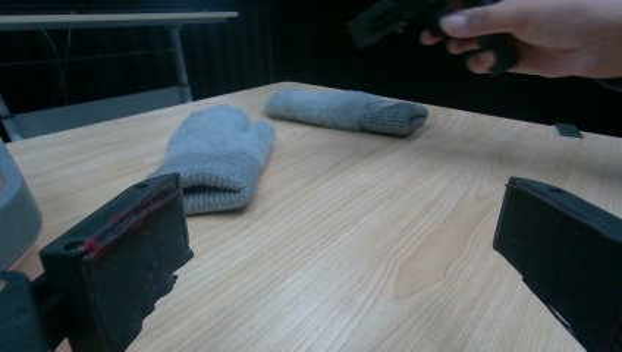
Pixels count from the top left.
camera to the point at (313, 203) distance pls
That's 25.4 cm.
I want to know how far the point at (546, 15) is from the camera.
It's about 23.5 cm away.
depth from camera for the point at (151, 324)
The camera is 15.5 cm from the point at (151, 324).
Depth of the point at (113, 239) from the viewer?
Looks like 6.0 cm.
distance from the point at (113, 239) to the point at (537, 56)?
They're about 32.3 cm apart.
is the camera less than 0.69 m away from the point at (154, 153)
yes
